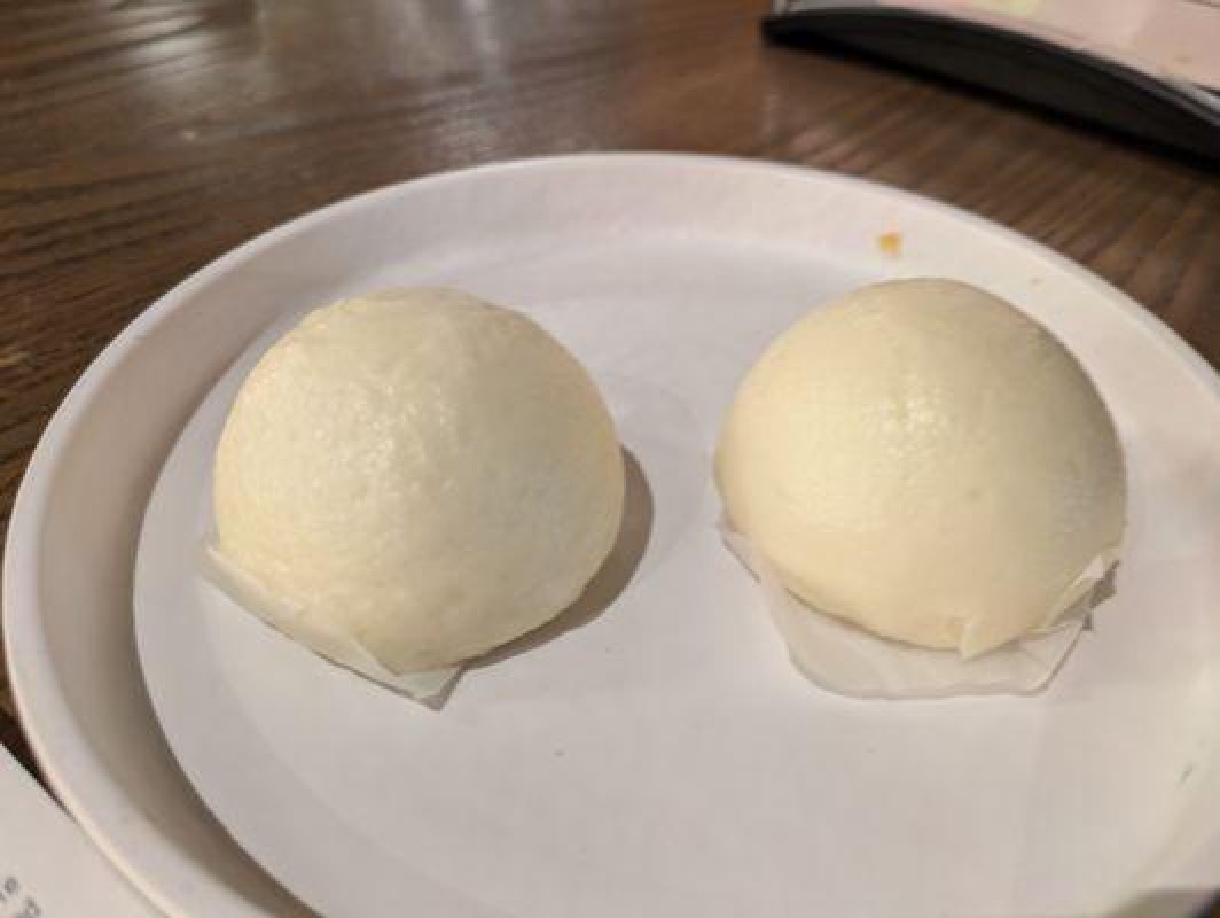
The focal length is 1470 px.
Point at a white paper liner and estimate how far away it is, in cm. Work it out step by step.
Pixel: (904, 662)
Opposite edges: (780, 634), (1065, 652)
Span in the image = √((1065 - 780)² + (652 - 634)²) = 286 px
Actual span ≈ 4.9 cm
Depth = focal length × actual span / span in the image = 1470 × 4.9 / 286 = 25.2 cm
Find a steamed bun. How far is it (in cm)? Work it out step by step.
Pixel: (416, 478)
Opposite edges: (214, 501), (618, 455)
Span in the image = √((618 - 214)² + (501 - 455)²) = 407 px
Actual span ≈ 6.9 cm
Depth = focal length × actual span / span in the image = 1470 × 6.9 / 407 = 24.9 cm
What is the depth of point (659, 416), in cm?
29.8
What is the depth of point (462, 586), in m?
0.25
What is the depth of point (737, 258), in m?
0.34
